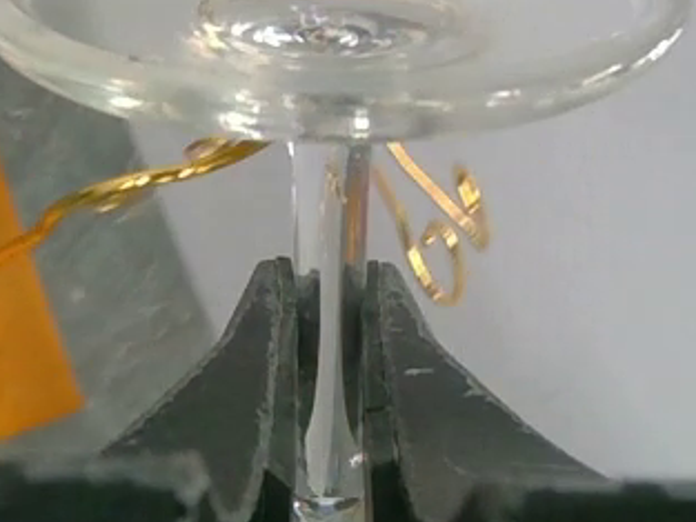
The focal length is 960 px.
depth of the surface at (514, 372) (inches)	31.8
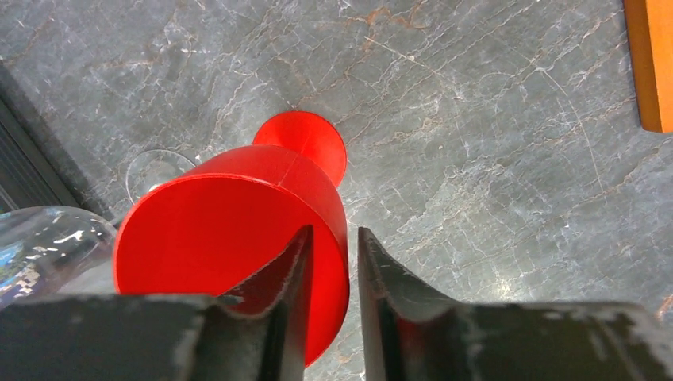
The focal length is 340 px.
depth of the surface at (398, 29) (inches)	9.2
